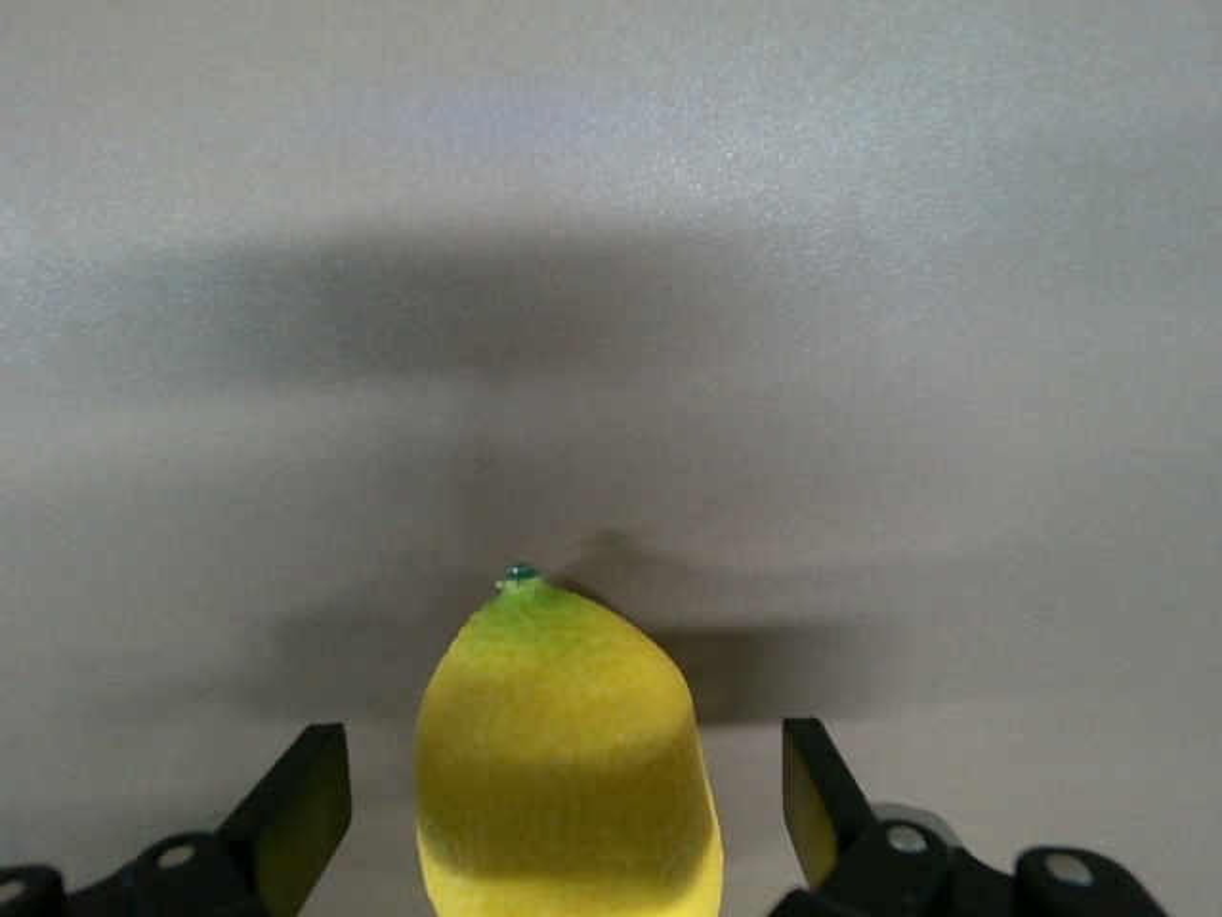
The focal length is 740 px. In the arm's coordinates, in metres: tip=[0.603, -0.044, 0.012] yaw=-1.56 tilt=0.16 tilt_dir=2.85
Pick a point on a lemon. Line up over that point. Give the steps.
Lemon: at (566, 801)
Spot straight below the gripper: (566, 730)
Offset right in the image ≈ 0.004 m
Offset up in the image ≈ 0.011 m (as if seen from straight overhead; perspective puts the point's pixel below the landing spot)
Image right, in the arm's axes = (cos(yaw), sin(yaw)) = (cos(-1.56), sin(-1.56)) = (0.011, -1.000)
Image up, in the arm's axes = (-sin(yaw), cos(yaw)) = (1.000, 0.011)
Move = offset right × image right + offset up × image up = 0.004 × (0.011, -1.000) + 0.011 × (1.000, 0.011) = (0.011, -0.004) m
Target = tip + move = (0.603, -0.044) + (0.011, -0.004) = (0.614, -0.048) m
Distance to move = √(0.011² + (-0.004)²) = 0.012 m
Already lined up (within 0.02 m)? 0.012 < 0.02, so yes
